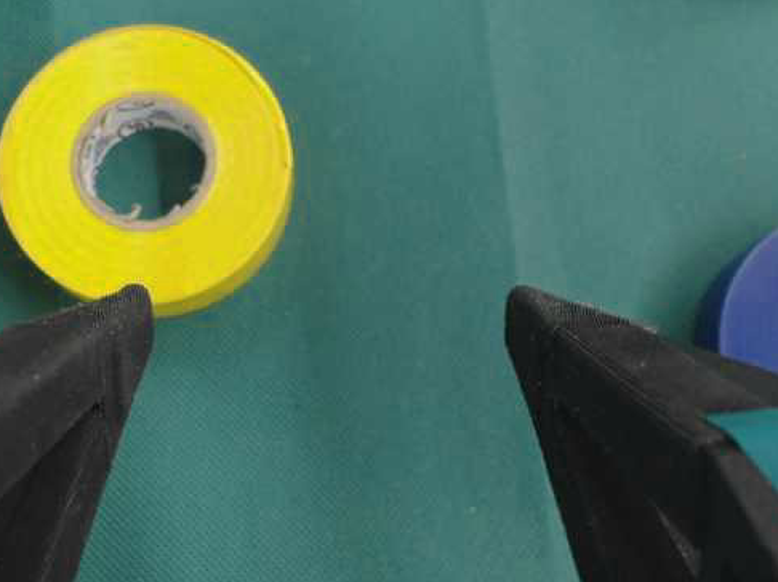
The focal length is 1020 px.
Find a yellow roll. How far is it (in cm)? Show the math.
Pixel: (127, 80)
Edges: (3, 133), (290, 199)
Apparent size = sqrt((290 - 3)**2 + (199 - 133)**2) = 294 px
Physical size ~ 7.5 cm
Depth = focal length * physical size / apparent size = 1020 * 7.5 / 294 = 26.0 cm
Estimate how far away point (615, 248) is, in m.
0.27
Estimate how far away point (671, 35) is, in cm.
28.2
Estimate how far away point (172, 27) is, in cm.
26.2
